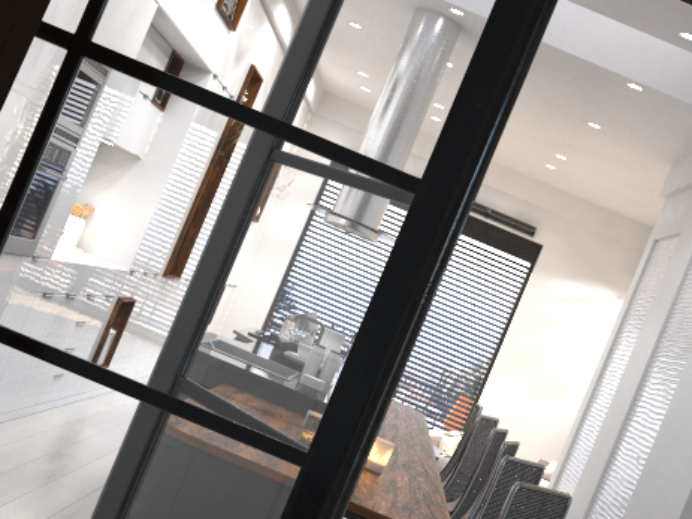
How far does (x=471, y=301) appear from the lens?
15.2 m

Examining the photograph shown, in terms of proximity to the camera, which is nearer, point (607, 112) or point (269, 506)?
point (269, 506)

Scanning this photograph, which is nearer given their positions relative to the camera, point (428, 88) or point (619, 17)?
point (428, 88)

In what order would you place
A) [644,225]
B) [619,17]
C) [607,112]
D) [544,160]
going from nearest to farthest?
[619,17], [607,112], [544,160], [644,225]

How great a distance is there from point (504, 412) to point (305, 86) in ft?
41.7

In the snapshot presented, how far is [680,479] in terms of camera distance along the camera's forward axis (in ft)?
21.8

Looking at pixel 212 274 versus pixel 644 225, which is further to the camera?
pixel 644 225

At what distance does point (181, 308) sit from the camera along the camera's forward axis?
91.4 inches

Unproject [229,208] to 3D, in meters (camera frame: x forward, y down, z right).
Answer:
(2.32, -0.09, -0.20)

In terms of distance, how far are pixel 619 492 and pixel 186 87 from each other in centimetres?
629

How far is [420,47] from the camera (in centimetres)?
232

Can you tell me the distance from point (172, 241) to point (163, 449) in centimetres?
36

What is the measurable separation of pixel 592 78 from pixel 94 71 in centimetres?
694

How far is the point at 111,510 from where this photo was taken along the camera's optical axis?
2.31m

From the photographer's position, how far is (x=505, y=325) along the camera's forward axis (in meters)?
14.9

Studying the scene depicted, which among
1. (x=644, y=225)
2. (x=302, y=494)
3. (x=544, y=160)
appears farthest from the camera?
(x=644, y=225)

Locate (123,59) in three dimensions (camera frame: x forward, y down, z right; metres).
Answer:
(2.34, -0.35, -0.38)

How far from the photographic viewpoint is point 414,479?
17.6ft

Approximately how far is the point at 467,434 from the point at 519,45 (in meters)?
7.02

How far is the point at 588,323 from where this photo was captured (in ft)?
48.4

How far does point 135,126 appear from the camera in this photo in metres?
2.34

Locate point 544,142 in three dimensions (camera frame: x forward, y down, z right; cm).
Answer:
(1219, -108, 184)

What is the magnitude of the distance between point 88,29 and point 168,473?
0.78m
